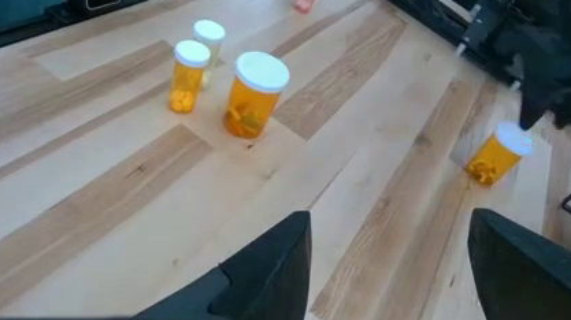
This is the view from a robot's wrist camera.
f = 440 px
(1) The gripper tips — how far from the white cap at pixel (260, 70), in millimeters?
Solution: Around 282 mm, I'd say.
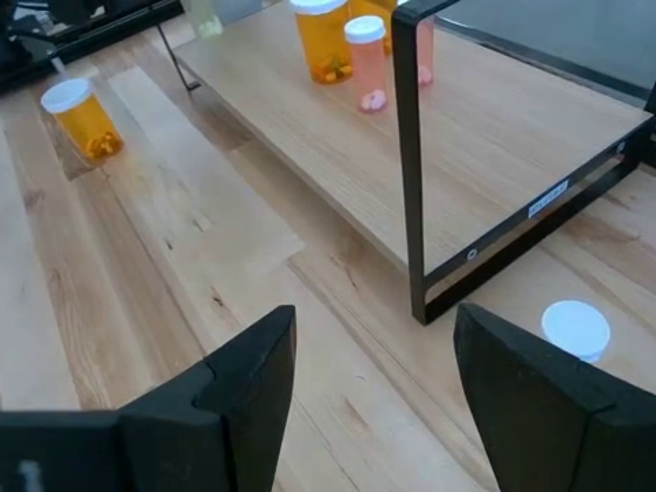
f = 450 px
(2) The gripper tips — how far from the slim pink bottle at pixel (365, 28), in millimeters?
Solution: Around 248 mm, I'd say.
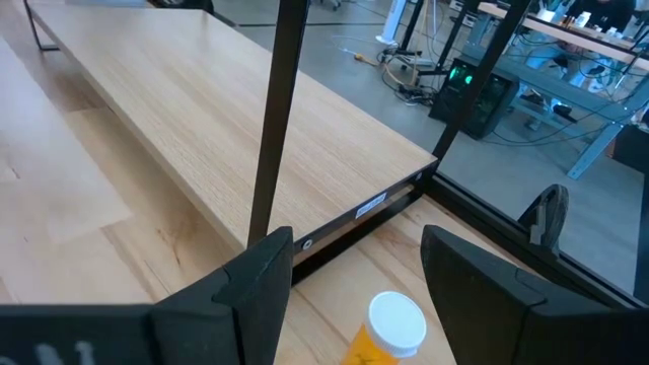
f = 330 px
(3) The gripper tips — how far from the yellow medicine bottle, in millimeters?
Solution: Around 59 mm, I'd say.
